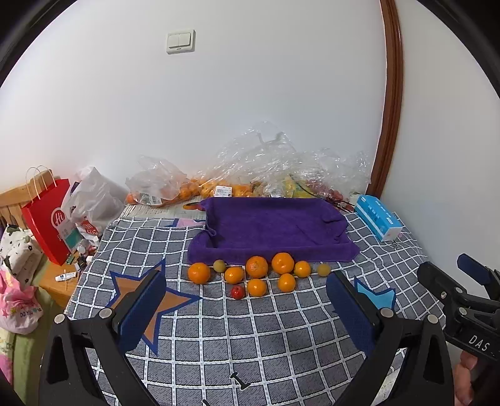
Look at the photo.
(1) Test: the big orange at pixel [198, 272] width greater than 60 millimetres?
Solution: no
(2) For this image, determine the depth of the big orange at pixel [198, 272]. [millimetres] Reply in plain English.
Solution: 324 millimetres.
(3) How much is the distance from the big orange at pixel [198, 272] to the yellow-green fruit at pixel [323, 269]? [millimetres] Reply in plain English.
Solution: Estimated: 241 millimetres.
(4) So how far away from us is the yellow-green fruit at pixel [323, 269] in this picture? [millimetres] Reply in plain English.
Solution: Somewhere near 354 millimetres.
